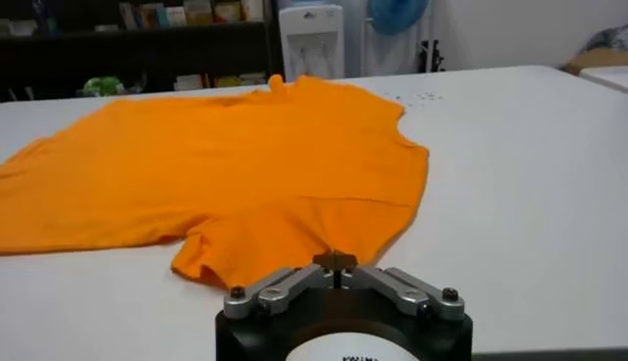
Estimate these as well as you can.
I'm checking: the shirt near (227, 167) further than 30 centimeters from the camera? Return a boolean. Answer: True
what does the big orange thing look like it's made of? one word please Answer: fabric
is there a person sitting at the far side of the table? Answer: no, nobody's there
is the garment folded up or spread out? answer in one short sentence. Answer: it's spread out flat on the table.
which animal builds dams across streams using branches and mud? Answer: a beaver
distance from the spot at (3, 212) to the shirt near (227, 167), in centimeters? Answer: 22.5 centimeters
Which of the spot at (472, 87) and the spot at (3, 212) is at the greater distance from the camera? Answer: The spot at (472, 87)
